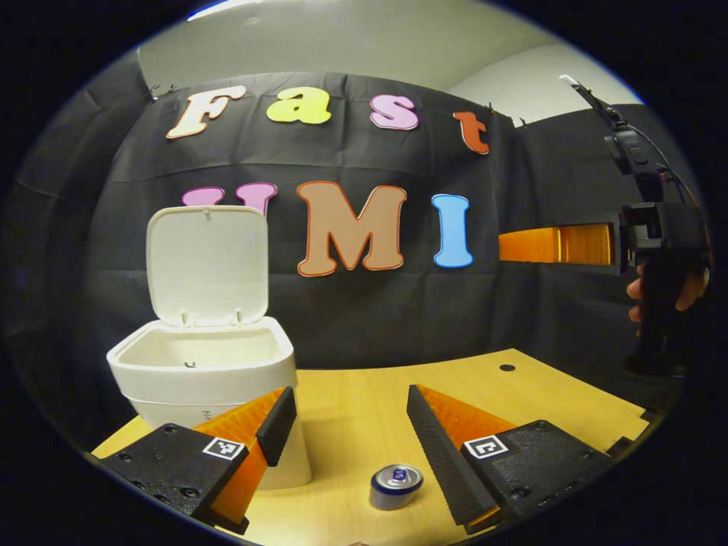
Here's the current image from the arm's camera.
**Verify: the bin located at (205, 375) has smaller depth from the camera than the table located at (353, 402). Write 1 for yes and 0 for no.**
1

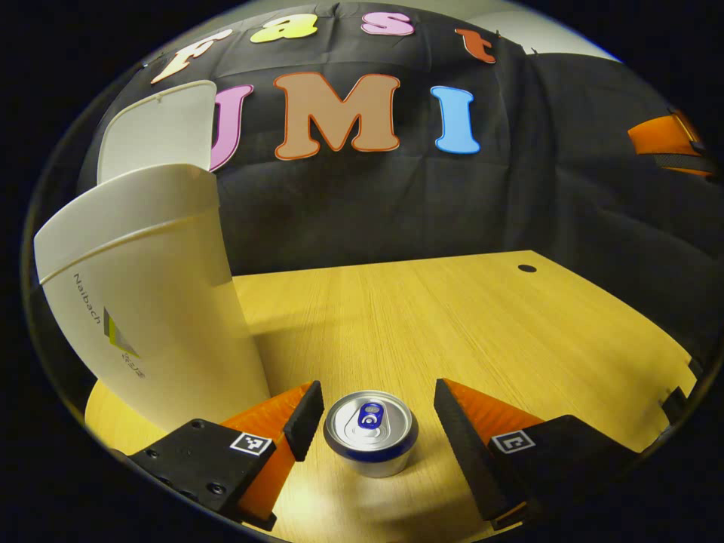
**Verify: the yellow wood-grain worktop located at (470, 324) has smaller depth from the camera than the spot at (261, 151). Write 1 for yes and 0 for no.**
1

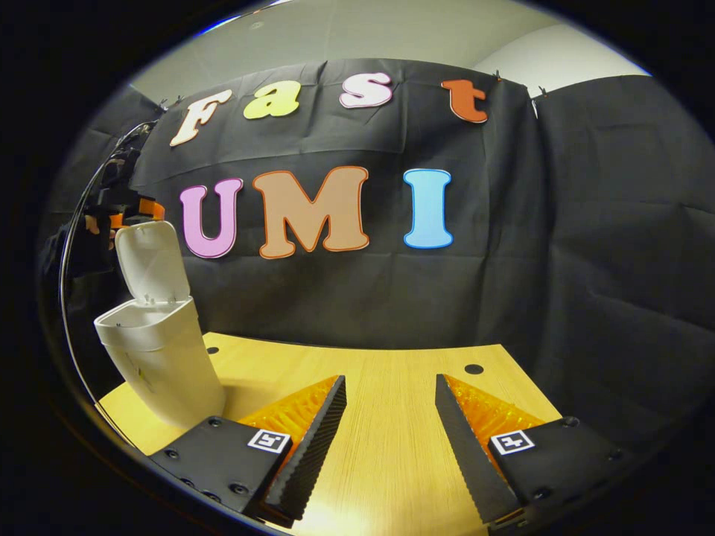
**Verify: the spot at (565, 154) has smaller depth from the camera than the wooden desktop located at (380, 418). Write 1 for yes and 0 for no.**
0

